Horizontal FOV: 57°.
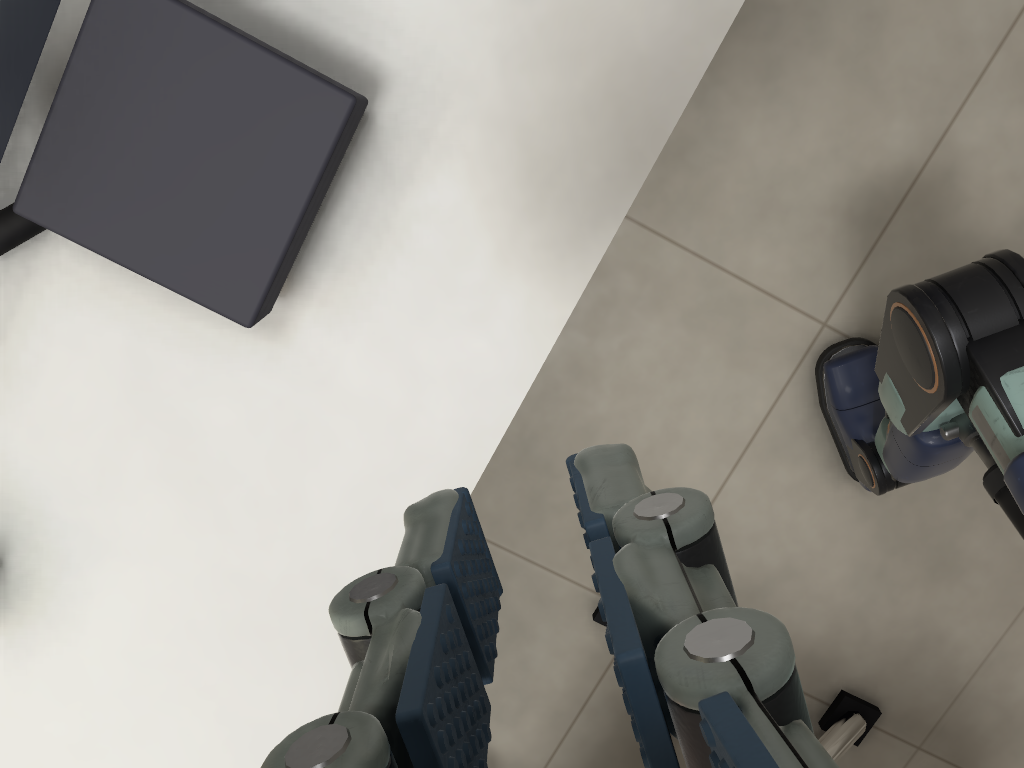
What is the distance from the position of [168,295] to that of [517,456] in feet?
2.766

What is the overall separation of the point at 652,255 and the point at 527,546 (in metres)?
0.410

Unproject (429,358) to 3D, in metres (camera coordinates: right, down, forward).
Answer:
(-0.034, -0.010, 0.382)

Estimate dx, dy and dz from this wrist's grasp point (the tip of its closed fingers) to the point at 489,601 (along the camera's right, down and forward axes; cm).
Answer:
(-0.8, 0.7, 0.5)

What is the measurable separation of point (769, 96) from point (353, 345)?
0.846m

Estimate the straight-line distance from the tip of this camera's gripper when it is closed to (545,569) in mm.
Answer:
1091

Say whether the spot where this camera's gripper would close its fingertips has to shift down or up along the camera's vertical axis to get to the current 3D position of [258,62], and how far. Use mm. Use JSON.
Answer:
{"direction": "up", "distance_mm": 140}

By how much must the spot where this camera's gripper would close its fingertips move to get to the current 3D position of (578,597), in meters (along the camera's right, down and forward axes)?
(0.084, 0.251, 1.081)

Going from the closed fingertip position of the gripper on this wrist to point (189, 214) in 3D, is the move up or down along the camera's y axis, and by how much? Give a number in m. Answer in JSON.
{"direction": "up", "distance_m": 0.092}

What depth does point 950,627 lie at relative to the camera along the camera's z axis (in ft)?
4.148

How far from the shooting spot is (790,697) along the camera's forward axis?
10.5cm

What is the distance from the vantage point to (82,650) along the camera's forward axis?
41.8 cm

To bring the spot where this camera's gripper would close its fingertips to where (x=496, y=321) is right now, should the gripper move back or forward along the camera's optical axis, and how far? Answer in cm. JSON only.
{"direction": "forward", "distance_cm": 21.0}

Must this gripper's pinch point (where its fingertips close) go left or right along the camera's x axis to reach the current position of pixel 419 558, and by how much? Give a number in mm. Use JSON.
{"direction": "left", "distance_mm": 20}

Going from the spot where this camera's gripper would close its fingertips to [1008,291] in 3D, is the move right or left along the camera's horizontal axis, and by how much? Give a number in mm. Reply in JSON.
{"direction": "right", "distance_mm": 368}

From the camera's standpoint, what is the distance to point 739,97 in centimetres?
107.8

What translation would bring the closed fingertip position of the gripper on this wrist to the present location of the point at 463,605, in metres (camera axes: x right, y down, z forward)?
(-0.012, 0.003, -0.013)

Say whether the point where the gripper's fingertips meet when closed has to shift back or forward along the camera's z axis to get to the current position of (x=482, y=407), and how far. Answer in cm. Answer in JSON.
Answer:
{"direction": "forward", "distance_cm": 21.9}

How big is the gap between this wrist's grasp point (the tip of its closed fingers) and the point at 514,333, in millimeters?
218

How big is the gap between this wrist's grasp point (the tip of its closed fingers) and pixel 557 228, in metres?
0.221
